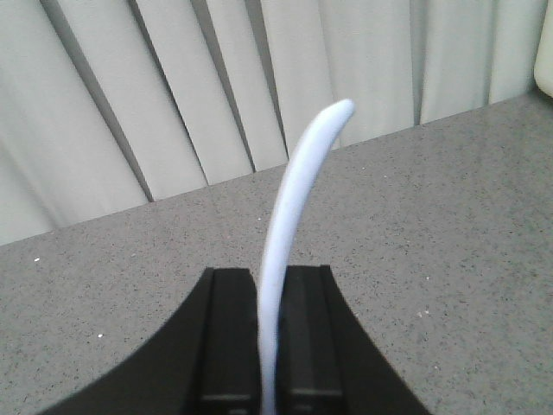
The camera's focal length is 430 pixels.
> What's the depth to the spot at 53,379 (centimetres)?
Looks like 47.6 cm.
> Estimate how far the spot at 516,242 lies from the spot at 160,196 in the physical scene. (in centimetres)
51.3 cm
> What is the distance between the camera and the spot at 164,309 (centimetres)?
I'd say 52.1 cm.
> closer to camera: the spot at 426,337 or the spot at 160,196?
The spot at 426,337, I think.
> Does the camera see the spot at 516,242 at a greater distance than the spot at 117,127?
no
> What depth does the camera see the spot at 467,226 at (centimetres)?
I'd estimate 52.7 cm.
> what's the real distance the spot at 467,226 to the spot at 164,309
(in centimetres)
approx 38.2 cm
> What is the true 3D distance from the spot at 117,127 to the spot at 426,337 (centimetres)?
I get 50.0 cm.
